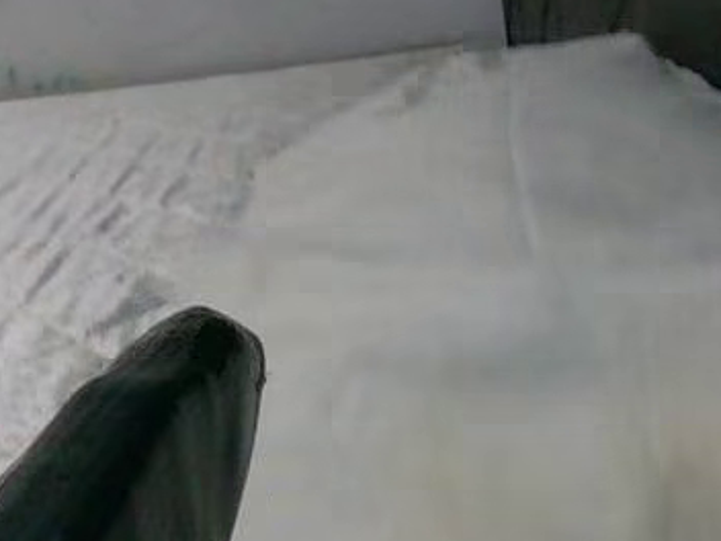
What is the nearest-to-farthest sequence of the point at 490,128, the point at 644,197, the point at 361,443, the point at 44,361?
the point at 361,443 < the point at 644,197 < the point at 490,128 < the point at 44,361

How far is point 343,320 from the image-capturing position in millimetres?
258

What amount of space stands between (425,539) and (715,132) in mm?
222

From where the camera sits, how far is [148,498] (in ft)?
0.229

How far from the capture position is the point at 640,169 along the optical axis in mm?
278

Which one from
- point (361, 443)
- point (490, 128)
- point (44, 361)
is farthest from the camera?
point (44, 361)

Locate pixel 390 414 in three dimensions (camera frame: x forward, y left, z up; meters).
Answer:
(0.205, -0.008, -0.036)

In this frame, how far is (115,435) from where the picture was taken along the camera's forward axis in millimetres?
71

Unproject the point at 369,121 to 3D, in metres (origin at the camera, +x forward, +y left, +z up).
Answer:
(0.408, -0.005, 0.071)

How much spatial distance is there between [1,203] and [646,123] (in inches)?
30.01

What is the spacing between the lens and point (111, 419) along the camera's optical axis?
2.88 inches

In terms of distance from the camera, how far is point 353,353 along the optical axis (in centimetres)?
23.9

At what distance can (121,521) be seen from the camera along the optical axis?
0.066 m

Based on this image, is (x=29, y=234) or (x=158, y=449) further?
(x=29, y=234)

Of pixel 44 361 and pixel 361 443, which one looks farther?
pixel 44 361

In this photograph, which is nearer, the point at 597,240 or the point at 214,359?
the point at 214,359

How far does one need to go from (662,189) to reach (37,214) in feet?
2.442

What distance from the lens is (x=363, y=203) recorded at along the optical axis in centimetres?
32.4

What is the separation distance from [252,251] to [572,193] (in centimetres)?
11.2

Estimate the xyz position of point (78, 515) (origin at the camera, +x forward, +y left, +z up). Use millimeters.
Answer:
(64, 21, -18)

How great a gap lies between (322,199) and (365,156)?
47mm

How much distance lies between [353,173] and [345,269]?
0.076m

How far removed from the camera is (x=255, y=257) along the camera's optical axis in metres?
0.294
